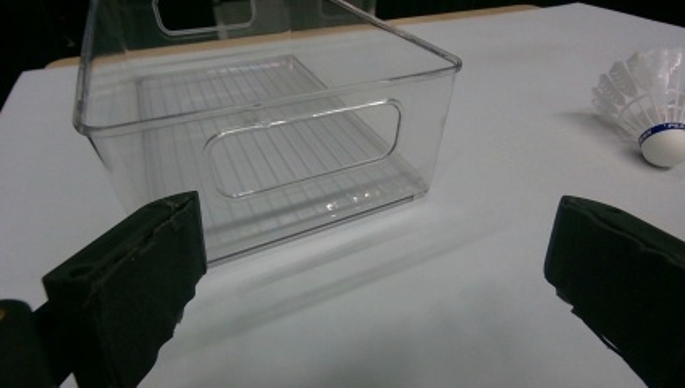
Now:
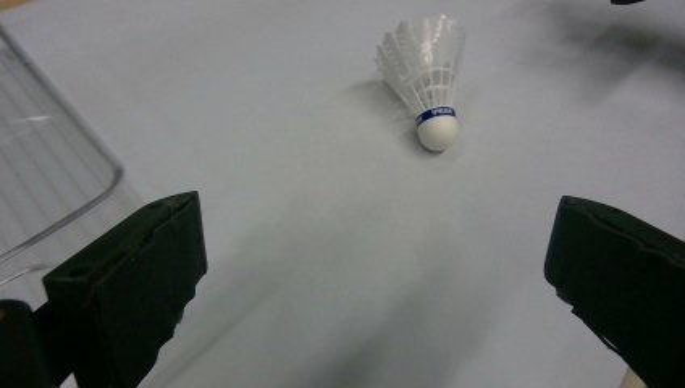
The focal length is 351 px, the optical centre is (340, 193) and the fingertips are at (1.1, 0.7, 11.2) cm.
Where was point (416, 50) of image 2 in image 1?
[650, 75]
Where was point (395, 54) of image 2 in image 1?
[623, 78]
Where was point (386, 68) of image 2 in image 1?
[609, 93]
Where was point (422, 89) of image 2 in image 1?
[653, 108]
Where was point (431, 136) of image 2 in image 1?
[658, 150]
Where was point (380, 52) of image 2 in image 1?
[604, 79]
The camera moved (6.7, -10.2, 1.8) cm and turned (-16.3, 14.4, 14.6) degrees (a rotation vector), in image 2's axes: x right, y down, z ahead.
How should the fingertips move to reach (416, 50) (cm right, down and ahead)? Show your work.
In image 1: (650, 75)
Lens distortion: small
Corrected for the turn = (650, 75) rotated by (16.3, -14.4, -14.6) degrees = (506, -87)
Disparity in y = -87 - 50 = -137 px
Pixels from centre = -87 - 193 = -280 px
Depth = (focal length * move down - pixels from centre * move ahead) / disparity = (351 * (-10.2) - (-280) * 1.8) / (-137) = (-3580.2 - (-504)) / (-137) = -3076.2 / (-137) = 22.5 cm
Right of the camera = (x - centre x) * depth / focal length = (416 - 340) * 22.5 / 351 = 4.9 cm
Down from the camera = (y - centre y) * depth / focal length = (50 - 193) * 22.5 / 351 = -9.2 cm
Offset = (right, down, depth) - fingertips = (4.9, -9.2, 22.5) - (1.1, 0.7, 11.2) = (3.8, -9.9, 11.3) cm
Between the fingers? no
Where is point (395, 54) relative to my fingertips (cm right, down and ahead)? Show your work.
In image 1: (623, 78)
Lens distortion: small
Corrected for the turn = (623, 78) rotated by (16.3, -14.4, -14.6) degrees = (484, -80)
Disparity in y = -80 - 54 = -134 px
Pixels from centre = -80 - 193 = -273 px
Depth = (focal length * move down - pixels from centre * move ahead) / disparity = (351 * (-10.2) - (-273) * 1.8) / (-134) = (-3580.2 - (-491.4)) / (-134) = -3088.8 / (-134) = 23.1 cm
Right of the camera = (x - centre x) * depth / focal length = (395 - 340) * 23.1 / 351 = 3.6 cm
Down from the camera = (y - centre y) * depth / focal length = (54 - 193) * 23.1 / 351 = -9.1 cm
Offset = (right, down, depth) - fingertips = (3.6, -9.1, 23.1) - (1.1, 0.7, 11.2) = (2.5, -9.8, 11.9) cm
Between the fingers? no
